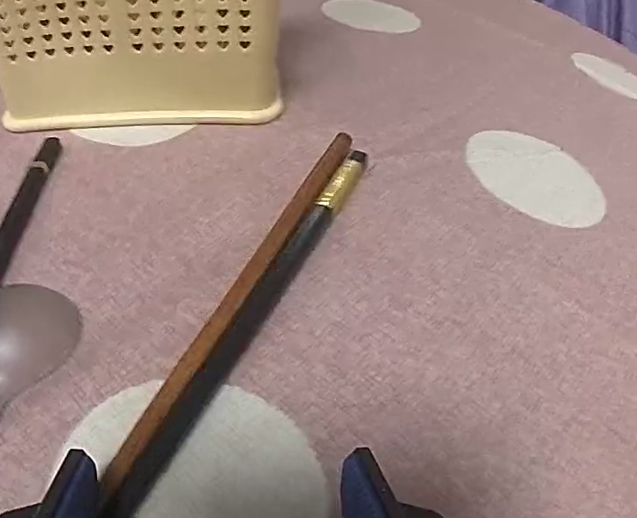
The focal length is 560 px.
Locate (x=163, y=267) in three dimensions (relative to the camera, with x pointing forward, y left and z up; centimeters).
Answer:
(17.5, 5.0, -0.2)

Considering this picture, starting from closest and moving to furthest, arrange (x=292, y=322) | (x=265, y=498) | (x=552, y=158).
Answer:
(x=265, y=498)
(x=292, y=322)
(x=552, y=158)

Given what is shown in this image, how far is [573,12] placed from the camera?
2.098 feet

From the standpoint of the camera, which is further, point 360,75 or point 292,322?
point 360,75

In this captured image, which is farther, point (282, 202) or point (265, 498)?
point (282, 202)

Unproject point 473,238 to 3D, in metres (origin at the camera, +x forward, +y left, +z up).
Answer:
(0.201, -0.058, 0.008)

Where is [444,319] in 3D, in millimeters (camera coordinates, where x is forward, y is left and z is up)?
(172, -40, -18)

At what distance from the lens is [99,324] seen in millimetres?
155

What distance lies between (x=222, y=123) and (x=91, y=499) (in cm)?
17.9

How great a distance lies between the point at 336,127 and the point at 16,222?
14.2 cm

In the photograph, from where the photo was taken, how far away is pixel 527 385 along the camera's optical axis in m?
0.157

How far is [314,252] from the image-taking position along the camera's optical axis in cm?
18.6

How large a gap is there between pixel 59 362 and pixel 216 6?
5.87 inches

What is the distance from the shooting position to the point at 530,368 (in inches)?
6.35

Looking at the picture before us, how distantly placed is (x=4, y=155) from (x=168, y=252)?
106mm

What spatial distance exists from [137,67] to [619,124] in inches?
10.80

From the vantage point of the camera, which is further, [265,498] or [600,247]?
[600,247]

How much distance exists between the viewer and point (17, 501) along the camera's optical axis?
0.112m

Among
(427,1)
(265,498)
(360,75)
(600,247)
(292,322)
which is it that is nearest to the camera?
(265,498)

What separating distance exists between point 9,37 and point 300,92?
140mm

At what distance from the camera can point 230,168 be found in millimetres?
216

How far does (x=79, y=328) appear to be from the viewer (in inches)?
6.02

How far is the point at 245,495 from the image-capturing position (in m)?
0.124
